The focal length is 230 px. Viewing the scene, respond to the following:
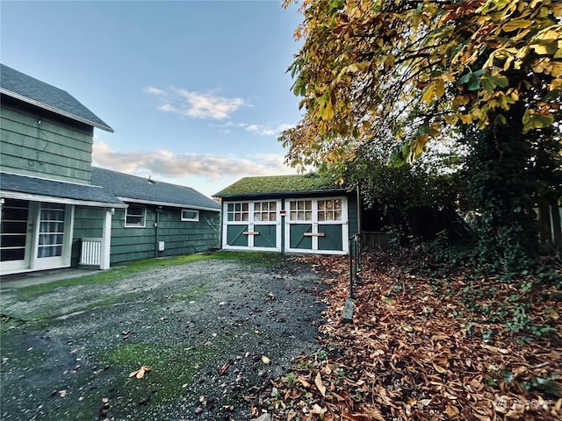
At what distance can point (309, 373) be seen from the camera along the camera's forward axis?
6.73 feet

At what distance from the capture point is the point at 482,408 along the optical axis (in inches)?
63.1

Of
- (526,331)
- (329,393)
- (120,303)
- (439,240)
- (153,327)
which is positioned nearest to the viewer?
(329,393)

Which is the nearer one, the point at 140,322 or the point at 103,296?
the point at 140,322

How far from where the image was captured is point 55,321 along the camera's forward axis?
131 inches

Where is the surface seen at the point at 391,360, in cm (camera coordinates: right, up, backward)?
(102, -140, -218)

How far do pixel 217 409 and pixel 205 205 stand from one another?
474 inches

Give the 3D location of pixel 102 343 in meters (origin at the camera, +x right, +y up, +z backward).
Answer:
(-2.06, -1.53, -2.70)

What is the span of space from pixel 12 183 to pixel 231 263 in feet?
18.3

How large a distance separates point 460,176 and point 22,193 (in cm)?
991

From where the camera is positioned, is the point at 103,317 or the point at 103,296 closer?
the point at 103,317

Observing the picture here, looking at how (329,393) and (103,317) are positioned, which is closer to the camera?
(329,393)

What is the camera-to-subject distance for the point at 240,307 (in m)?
3.70

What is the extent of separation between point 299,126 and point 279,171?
849 cm

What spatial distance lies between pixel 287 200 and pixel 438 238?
5.46m

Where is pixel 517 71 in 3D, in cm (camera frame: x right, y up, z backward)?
(350, 206, -346)

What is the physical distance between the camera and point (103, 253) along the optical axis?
6953 mm

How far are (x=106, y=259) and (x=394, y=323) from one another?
7768 millimetres

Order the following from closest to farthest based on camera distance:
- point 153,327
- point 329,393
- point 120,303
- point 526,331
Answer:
point 329,393
point 526,331
point 153,327
point 120,303

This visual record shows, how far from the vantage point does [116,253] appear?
8.47 metres

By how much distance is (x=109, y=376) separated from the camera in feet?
6.89

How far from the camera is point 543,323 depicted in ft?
8.11

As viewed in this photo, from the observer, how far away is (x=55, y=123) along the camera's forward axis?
6.88 metres
